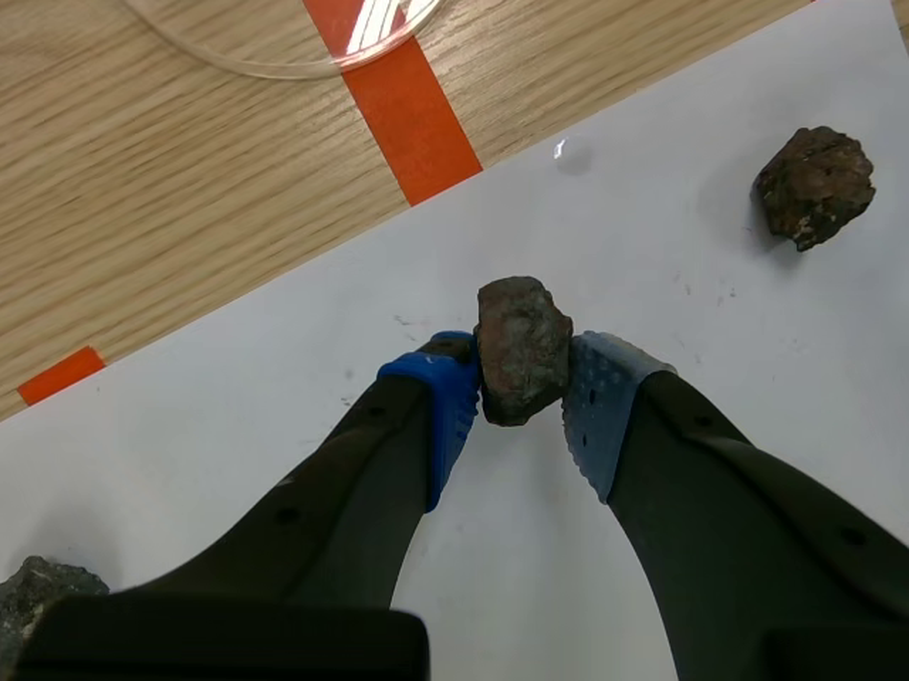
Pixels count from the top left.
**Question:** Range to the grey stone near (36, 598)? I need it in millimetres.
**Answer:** Roughly 120 millimetres.

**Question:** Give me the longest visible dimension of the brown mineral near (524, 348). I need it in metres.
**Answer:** 0.03 metres.

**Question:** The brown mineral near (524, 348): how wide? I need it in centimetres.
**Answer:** My estimate is 2 centimetres.

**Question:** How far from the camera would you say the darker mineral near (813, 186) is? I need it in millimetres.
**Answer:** Looks like 125 millimetres.

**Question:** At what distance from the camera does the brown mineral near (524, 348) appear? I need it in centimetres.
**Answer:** Around 12 centimetres.

